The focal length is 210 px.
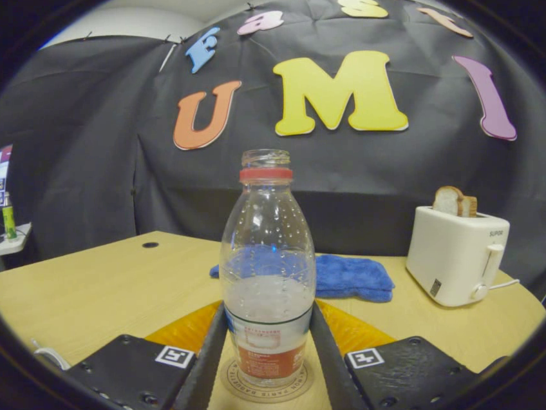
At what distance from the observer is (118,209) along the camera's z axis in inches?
34.42

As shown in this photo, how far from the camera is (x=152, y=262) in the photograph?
444mm

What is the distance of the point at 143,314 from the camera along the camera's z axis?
0.227 meters

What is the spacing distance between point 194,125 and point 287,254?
82.0 centimetres

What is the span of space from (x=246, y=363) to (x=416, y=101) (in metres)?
0.632

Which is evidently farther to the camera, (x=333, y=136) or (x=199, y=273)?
(x=333, y=136)

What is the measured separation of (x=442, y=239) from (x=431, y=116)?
345mm

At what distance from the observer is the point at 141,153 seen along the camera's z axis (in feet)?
3.044

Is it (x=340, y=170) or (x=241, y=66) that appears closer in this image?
(x=340, y=170)

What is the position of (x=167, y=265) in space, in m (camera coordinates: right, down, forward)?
(-0.256, 0.164, 0.433)

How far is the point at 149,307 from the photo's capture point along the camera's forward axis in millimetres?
250

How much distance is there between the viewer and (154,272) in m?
0.387

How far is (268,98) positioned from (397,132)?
0.411m

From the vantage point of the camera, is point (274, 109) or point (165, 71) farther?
point (165, 71)

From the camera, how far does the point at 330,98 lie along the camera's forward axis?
1.600 feet

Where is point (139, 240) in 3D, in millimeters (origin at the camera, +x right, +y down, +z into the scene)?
(-491, 142, 636)

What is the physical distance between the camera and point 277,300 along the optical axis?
96 mm

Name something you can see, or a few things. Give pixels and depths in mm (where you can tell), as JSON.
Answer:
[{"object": "bottle", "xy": [267, 284], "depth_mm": 96}, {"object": "blue towel", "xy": [351, 276], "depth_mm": 353}, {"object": "coaster", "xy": [266, 383]}, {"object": "toaster", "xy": [457, 255]}]
